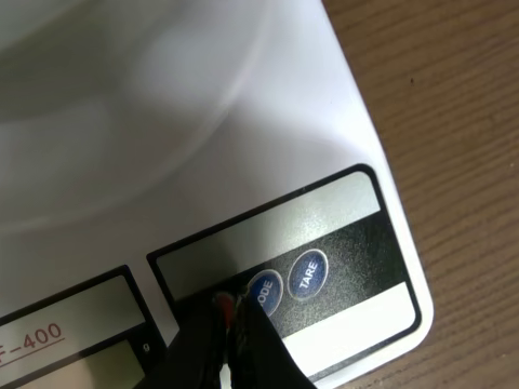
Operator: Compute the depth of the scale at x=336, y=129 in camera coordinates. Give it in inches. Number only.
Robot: 3.9
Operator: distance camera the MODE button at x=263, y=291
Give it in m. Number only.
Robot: 0.101
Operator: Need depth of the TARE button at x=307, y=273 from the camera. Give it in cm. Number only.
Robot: 10.2
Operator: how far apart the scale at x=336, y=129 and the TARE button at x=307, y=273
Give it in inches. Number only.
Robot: 1.7
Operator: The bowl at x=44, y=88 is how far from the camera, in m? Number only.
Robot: 0.093
